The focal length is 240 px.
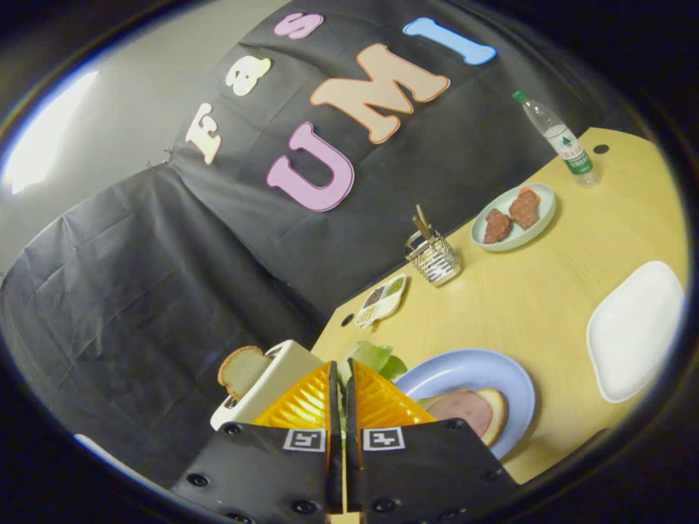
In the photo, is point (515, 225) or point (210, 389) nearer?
point (515, 225)

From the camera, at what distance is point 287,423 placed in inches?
2.86

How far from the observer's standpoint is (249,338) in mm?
816

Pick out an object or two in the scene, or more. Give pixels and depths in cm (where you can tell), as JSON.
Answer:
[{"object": "leafy greens", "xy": [373, 356]}, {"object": "wire utensil holder", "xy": [434, 255]}, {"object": "small divided dish", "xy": [382, 300], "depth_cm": 63.3}, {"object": "water bottle", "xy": [558, 137]}, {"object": "pale green plate", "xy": [513, 216], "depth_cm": 41.0}, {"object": "blue plate", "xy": [500, 378], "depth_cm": 18.5}]

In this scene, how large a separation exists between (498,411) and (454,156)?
73.5 cm

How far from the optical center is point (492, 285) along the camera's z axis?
13.90 inches

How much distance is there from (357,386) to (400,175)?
2.450ft

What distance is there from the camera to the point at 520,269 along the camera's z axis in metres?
0.320

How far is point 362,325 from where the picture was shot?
61.2 centimetres

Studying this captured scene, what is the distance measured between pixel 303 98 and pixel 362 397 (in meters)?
0.962

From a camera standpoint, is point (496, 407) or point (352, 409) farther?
point (496, 407)

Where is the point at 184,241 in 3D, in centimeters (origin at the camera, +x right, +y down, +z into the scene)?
(-72.7, -11.0, 87.4)

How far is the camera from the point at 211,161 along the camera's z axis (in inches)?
37.43

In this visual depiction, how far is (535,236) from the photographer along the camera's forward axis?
32.3 cm

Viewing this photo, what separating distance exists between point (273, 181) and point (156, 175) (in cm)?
84.6

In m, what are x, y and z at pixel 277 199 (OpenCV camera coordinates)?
(-0.301, -0.300, 0.936)

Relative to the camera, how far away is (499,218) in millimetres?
451

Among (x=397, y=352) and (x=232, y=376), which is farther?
(x=397, y=352)
